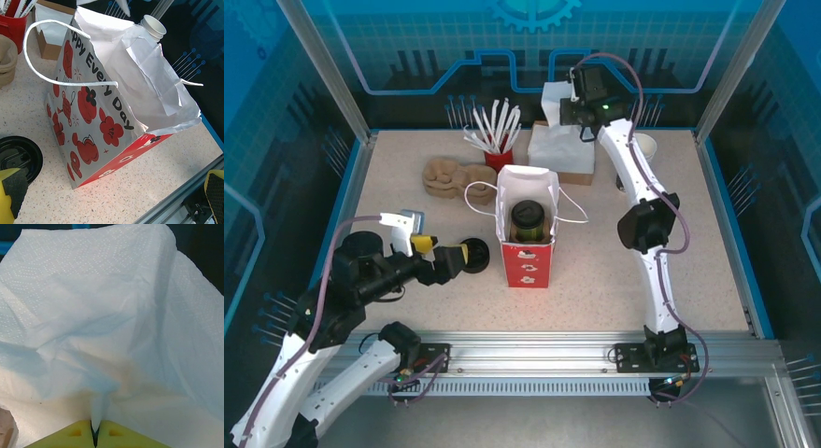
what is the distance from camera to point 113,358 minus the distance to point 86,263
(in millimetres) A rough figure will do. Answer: -34 mm.
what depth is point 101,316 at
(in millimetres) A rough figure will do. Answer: 108 mm.
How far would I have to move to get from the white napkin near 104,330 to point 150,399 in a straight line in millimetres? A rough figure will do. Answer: 37 mm.
